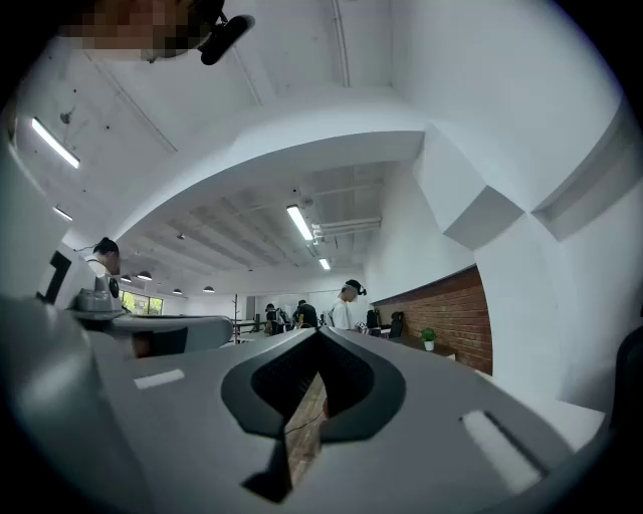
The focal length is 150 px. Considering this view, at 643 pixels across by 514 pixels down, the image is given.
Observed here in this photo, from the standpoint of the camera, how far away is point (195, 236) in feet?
11.26

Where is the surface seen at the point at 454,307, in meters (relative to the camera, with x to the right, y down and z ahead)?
(1.196, 0.483, 1.054)

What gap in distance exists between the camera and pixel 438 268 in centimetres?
111.3

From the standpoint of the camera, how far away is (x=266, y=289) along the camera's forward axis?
18.461ft

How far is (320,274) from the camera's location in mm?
5909

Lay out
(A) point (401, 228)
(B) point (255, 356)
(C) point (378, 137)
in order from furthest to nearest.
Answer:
(A) point (401, 228)
(C) point (378, 137)
(B) point (255, 356)

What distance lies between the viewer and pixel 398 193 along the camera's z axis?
172.9 centimetres

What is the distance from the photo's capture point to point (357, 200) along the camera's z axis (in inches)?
104.34

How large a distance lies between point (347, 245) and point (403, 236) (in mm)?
2688

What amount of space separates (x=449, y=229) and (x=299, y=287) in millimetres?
5439

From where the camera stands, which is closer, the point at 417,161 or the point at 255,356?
the point at 255,356

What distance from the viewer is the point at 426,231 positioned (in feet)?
4.08

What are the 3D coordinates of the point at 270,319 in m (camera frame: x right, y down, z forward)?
(-1.158, 1.519, 3.235)

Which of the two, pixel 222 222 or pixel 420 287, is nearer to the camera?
pixel 420 287

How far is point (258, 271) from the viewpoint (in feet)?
19.31

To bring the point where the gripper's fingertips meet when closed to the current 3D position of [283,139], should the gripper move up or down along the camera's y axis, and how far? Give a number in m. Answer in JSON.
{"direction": "up", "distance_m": 0.779}

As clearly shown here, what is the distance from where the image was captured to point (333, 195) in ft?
8.72

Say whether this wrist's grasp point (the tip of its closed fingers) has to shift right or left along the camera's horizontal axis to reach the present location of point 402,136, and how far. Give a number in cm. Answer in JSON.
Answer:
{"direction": "right", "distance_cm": 48.7}

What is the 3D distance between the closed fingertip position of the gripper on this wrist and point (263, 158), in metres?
1.01

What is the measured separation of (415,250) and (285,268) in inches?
201.29

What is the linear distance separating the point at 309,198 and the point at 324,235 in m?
0.95

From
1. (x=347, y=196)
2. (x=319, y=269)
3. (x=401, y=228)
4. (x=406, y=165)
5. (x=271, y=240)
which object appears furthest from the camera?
(x=319, y=269)

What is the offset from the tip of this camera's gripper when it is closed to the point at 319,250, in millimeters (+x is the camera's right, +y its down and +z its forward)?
(-21, -144, 3836)

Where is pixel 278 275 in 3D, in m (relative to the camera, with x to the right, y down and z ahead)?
(-1.677, 0.860, 5.854)

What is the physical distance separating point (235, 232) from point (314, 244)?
2156mm

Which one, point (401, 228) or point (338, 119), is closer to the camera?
point (338, 119)

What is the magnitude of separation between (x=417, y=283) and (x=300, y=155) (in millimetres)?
1713
